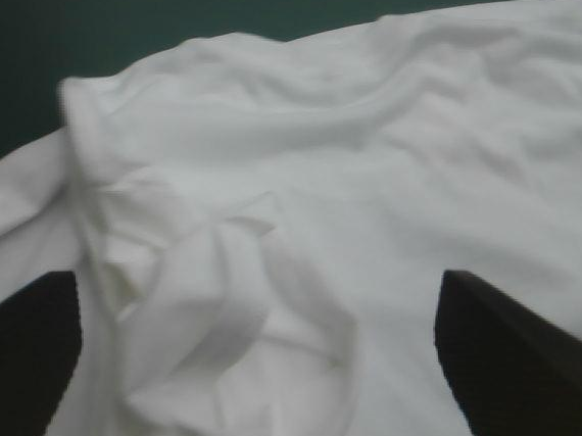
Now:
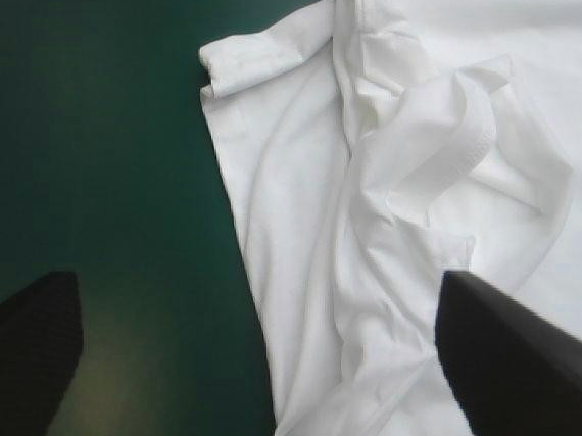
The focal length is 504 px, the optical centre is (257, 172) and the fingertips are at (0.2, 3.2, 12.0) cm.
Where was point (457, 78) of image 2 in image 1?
[219, 232]
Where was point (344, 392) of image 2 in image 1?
out of view
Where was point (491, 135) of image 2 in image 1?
[265, 304]
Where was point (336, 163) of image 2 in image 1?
[98, 342]
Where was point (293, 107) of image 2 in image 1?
[31, 273]
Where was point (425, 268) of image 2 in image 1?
out of view
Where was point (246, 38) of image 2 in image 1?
out of view
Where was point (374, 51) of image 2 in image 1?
[117, 205]
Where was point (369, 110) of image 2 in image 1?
[123, 281]
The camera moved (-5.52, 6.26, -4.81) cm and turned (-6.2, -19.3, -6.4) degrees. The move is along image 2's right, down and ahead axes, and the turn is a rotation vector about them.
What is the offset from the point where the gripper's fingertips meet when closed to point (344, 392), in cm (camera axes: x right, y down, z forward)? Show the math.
In image 1: out of view, so can't triangulate
Depth by eye ~ 25.6 cm
Right of the camera = (x - centre x) * depth / focal length = (344 - 257) * 25.6 / 504 = 4.4 cm
Down from the camera = (y - centre y) * depth / focal length = (392 - 172) * 25.6 / 504 = 11.2 cm
From the fingertips = (right, down, depth) - fingertips = (4.4, 11.2, 25.6) - (0.2, 3.2, 12.0) = (4.2, 8.0, 13.6) cm
Between the fingers? no
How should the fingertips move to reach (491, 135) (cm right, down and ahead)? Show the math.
In image 1: (265, 304)
Lens distortion: small
Without the rotation = (265, 304) rotated by (6.2, 19.3, 6.4) degrees = (427, 263)
Parallax in y = 263 - 135 = 128 px
Pixels from centre = 263 - 172 = 91 px
Depth = (focal length * move down - pixels from centre * move ahead) / parallax = (504 * 6.26 - 91 * (-4.81)) / 128 = (3155.04 - (-437.71)) / 128 = 3592.75 / 128 = 28.1 cm
Right of the camera ~ 12.9 cm
Down from the camera ~ -2.1 cm
From the fingertips = (right, down, depth) - fingertips = (12.9, -2.1, 28.1) - (0.2, 3.2, 12.0) = (12.7, -5.3, 16.1) cm
Between the fingers? no
